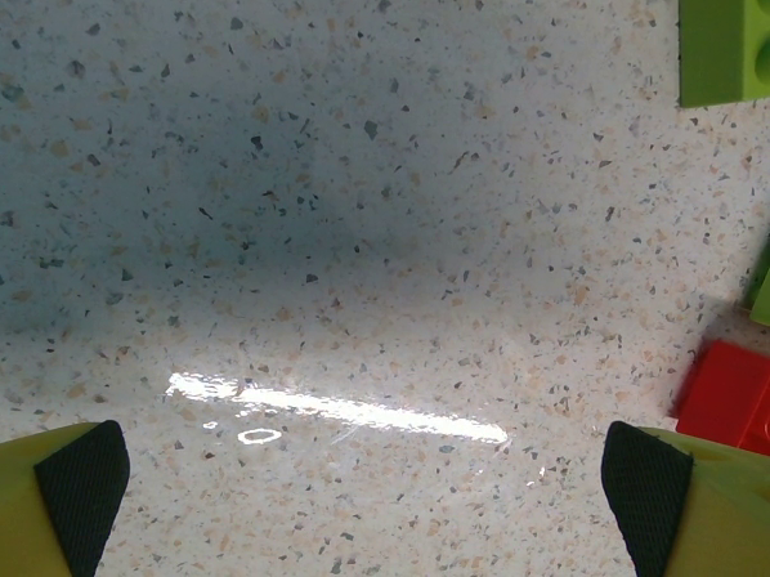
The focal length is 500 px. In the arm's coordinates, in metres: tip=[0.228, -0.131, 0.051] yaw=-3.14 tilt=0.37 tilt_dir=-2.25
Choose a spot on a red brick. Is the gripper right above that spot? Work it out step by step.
Red brick: pixel (729, 394)
Going straight down, the gripper lands at: (328, 368)
Gap right in the image: about 0.116 m
Gap up in the image: about -0.013 m
Image right, in the arm's axes = (cos(yaw), sin(yaw)) = (cos(-3.14), sin(-3.14)) = (-1.000, -0.002)
Image up, in the arm's axes = (-sin(yaw), cos(yaw)) = (0.002, -1.000)
Move = gap right * image right + gap up * image up = 0.116 * (-1.000, -0.002) + (-0.013) * (0.002, -1.000) = (-0.116, 0.013) m
Target = tip + move = (0.228, -0.131) + (-0.116, 0.013) = (0.112, -0.118) m
Distance to move = sqrt((-0.116)^2 + 0.013^2) = 0.117 m
Lined up (within 0.02 m)? 0.117 >= 0.02, so no
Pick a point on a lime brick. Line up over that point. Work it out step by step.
Lime brick: pixel (726, 30)
Going straight down, the gripper lands at: (328, 368)
Gap right in the image: about 0.098 m
Gap up in the image: about 0.086 m
Image right, in the arm's axes = (cos(yaw), sin(yaw)) = (cos(-3.14), sin(-3.14)) = (-1.000, -0.002)
Image up, in the arm's axes = (-sin(yaw), cos(yaw)) = (0.002, -1.000)
Move = gap right * image right + gap up * image up = 0.098 * (-1.000, -0.002) + 0.086 * (0.002, -1.000) = (-0.098, -0.086) m
Target = tip + move = (0.228, -0.131) + (-0.098, -0.086) = (0.130, -0.217) m
Distance to move = sqrt((-0.098)^2 + (-0.086)^2) = 0.130 m
Lined up to begin with (within 0.02 m)? 0.130 >= 0.02, so no
